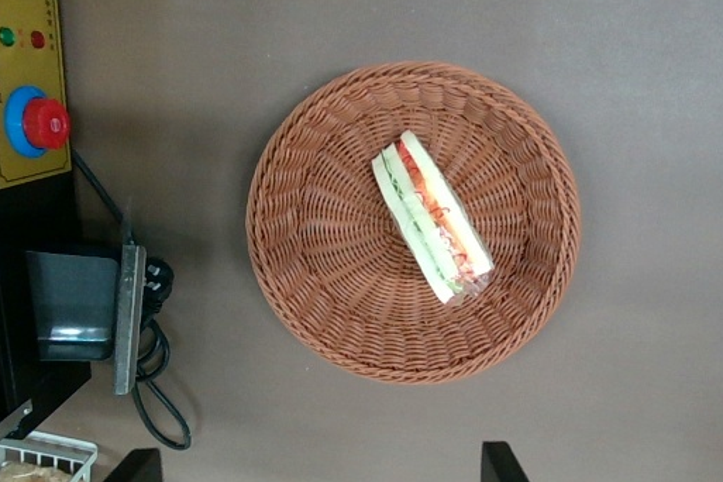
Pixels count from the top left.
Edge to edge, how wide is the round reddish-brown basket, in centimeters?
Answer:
Approx. 29.0 centimeters
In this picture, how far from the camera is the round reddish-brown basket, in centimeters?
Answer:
Approx. 54.5 centimeters
